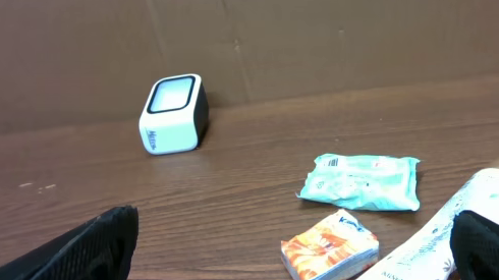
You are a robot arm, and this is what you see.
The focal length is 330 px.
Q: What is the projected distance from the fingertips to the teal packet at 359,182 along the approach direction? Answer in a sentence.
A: For the fingertips to be even with the teal packet at 359,182, the arm must advance 21.4cm.
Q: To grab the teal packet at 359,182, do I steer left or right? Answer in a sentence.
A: With the gripper as reference, the teal packet at 359,182 sits to the right.
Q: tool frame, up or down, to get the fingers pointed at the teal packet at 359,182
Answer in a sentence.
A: In the end effector's frame, pointing straight at the teal packet at 359,182 requires the gripper to move down.
